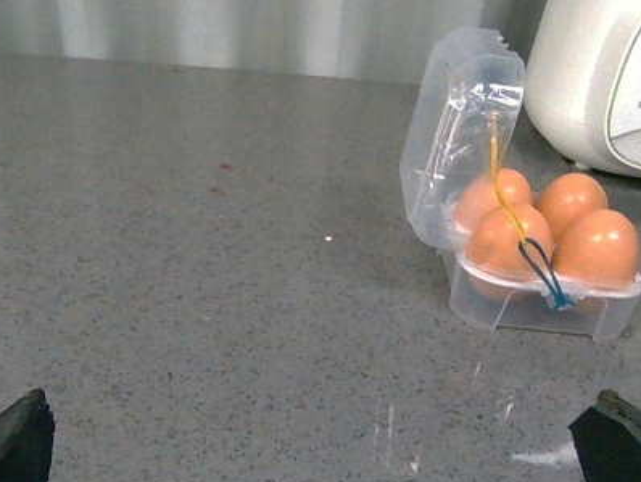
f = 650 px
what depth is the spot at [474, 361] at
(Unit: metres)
Approximately 0.328 metres
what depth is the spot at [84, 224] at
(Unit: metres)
Approximately 0.410 metres
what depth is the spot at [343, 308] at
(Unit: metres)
Approximately 0.357 metres
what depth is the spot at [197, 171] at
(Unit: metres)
Approximately 0.500 metres
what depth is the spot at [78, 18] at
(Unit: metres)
Approximately 0.740 metres
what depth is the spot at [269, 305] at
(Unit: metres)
Approximately 0.351 metres
